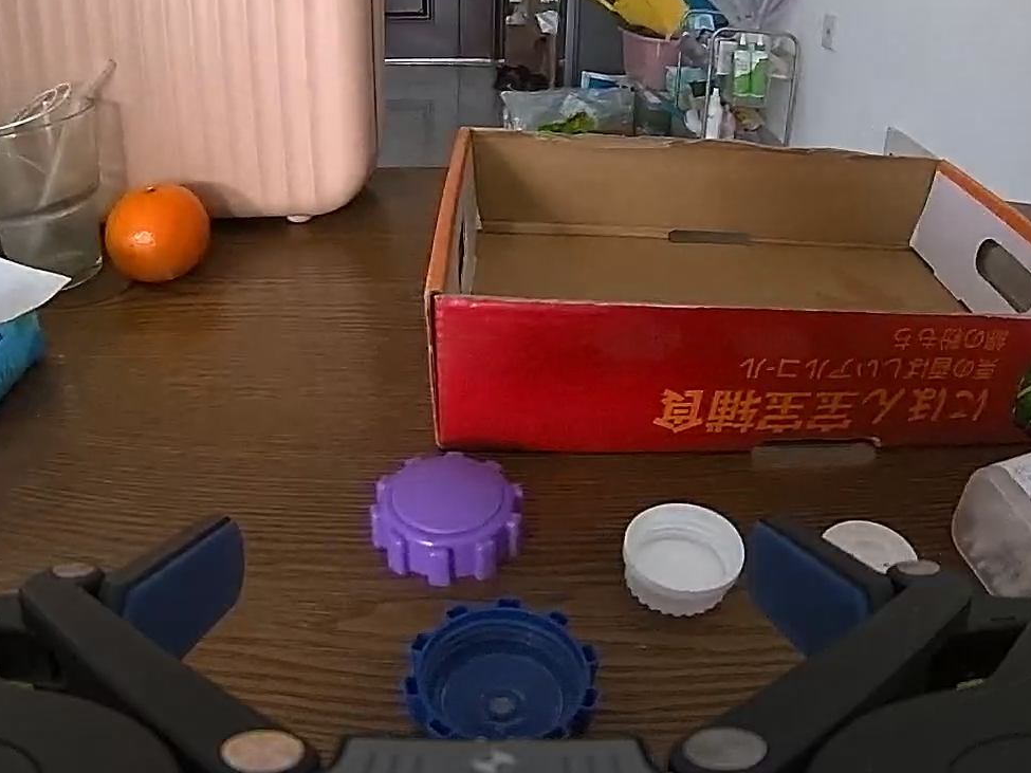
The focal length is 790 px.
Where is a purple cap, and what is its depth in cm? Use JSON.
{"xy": [445, 517], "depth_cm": 26.2}
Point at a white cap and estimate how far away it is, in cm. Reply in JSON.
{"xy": [686, 555], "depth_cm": 25.0}
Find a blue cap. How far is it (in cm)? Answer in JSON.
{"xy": [503, 669], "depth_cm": 21.6}
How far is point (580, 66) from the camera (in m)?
3.018
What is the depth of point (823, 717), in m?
0.063
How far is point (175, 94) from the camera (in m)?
0.456
